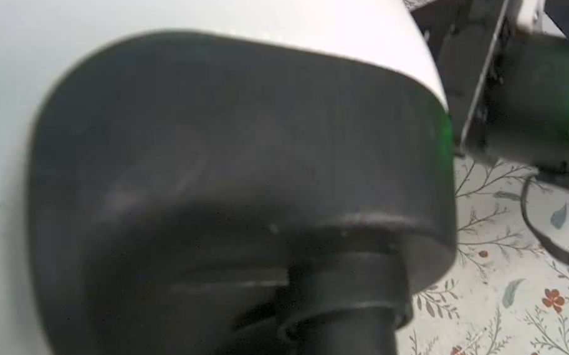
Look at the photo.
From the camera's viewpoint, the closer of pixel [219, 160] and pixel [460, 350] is pixel [219, 160].
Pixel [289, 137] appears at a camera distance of 0.071 meters.
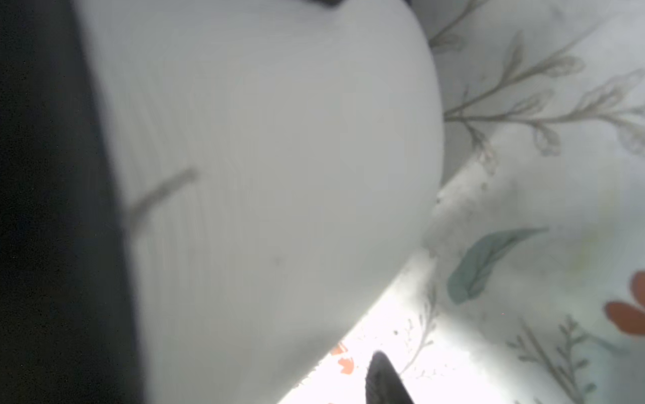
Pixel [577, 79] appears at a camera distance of 0.073 meters.
